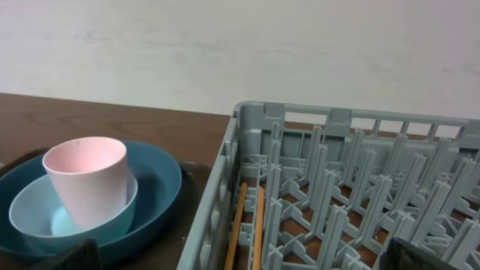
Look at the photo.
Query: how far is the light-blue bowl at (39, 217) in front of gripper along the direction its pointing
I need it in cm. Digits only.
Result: 17.8
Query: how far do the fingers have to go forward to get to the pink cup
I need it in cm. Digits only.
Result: 21.0
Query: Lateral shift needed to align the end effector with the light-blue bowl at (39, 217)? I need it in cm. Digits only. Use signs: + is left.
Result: +21.2
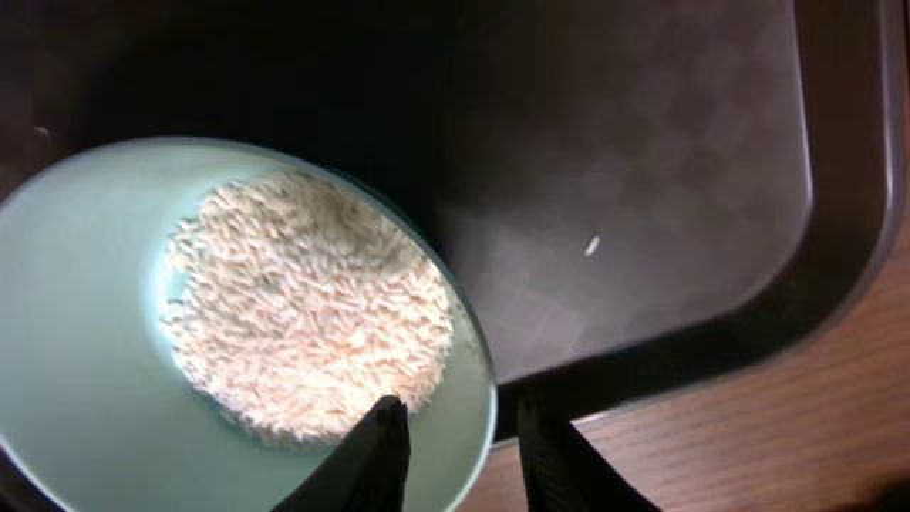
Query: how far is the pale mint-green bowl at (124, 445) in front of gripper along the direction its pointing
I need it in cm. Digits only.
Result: 2.1
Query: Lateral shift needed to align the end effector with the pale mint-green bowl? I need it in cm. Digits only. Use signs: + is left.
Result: +9.3
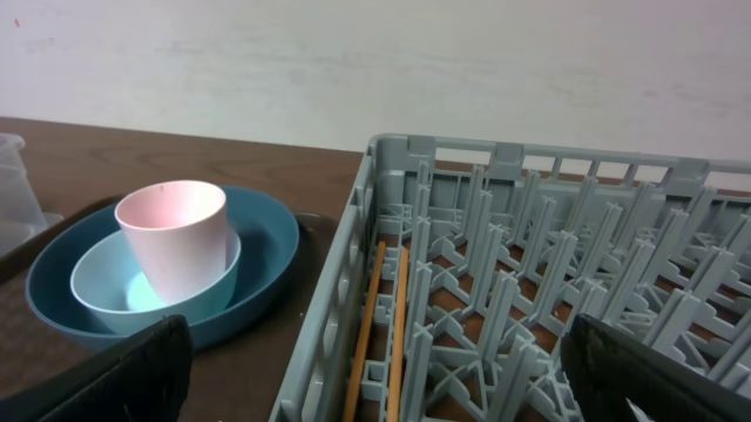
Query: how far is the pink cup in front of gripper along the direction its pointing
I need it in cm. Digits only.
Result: 21.0
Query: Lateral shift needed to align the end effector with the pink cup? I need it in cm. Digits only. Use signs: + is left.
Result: +16.8
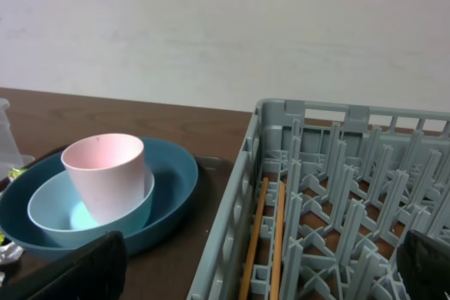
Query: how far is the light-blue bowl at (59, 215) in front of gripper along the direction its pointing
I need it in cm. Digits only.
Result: 16.5
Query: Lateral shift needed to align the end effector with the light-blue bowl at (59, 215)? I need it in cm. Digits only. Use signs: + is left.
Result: +21.1
